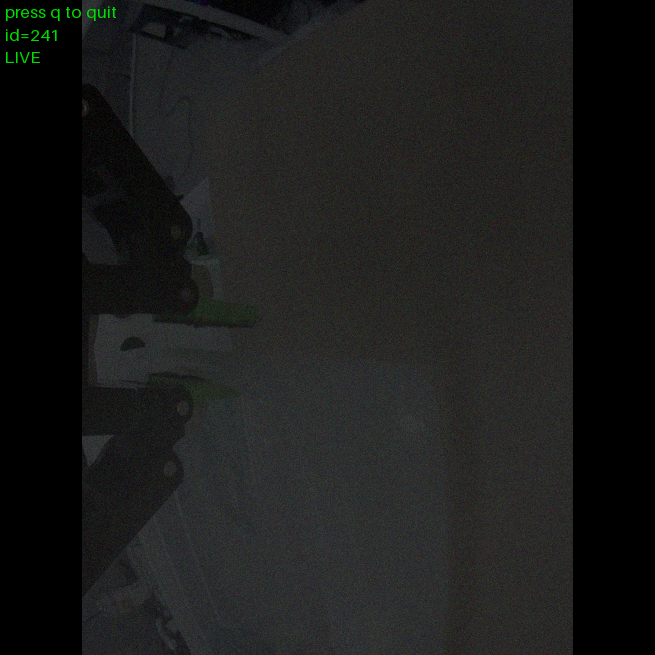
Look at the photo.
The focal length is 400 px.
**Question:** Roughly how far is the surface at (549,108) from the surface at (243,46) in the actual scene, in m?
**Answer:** 1.976 metres

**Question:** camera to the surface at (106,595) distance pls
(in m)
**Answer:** 0.871 metres

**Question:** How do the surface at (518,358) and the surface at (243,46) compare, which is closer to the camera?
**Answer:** the surface at (518,358)

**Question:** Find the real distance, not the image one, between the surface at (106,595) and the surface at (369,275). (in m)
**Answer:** 1.277 metres

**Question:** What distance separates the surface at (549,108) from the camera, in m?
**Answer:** 0.124 metres

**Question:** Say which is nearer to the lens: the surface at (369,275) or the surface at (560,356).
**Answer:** the surface at (560,356)

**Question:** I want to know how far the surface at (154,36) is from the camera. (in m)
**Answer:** 1.790 metres

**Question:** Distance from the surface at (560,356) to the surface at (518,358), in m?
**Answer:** 0.018 metres

